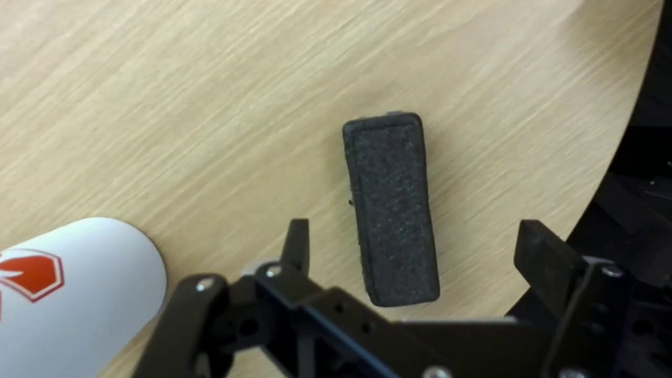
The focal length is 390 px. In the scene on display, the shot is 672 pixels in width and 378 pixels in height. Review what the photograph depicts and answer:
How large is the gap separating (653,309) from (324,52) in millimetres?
215

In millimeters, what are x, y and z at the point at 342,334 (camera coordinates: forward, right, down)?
(83, 1, 31)

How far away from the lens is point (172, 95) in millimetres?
262

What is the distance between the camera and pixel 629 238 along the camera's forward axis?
1.099 m

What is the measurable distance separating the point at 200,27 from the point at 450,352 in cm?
24.9

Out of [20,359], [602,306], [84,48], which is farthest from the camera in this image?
[84,48]

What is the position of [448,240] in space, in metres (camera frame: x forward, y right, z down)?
(0.277, 0.079, 0.036)

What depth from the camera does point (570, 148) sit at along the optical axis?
0.854 feet

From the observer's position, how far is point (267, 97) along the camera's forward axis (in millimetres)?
260

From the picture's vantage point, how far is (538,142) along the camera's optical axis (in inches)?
10.26

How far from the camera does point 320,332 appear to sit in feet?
0.289

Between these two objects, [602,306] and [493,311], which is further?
[493,311]

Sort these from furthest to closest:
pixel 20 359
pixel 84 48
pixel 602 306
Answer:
pixel 84 48
pixel 20 359
pixel 602 306

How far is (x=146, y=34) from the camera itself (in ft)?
0.838

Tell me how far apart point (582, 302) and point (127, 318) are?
0.803 feet

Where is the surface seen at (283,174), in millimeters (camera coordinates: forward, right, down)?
(270, -39, -12)

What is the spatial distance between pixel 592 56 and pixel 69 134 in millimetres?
355

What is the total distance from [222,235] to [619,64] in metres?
0.291

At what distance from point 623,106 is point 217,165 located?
0.905 ft

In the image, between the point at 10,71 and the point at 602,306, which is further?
the point at 10,71

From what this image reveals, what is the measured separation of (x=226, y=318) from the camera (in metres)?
0.109

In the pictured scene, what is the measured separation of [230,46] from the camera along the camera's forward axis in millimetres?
255

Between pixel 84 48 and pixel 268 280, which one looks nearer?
pixel 268 280
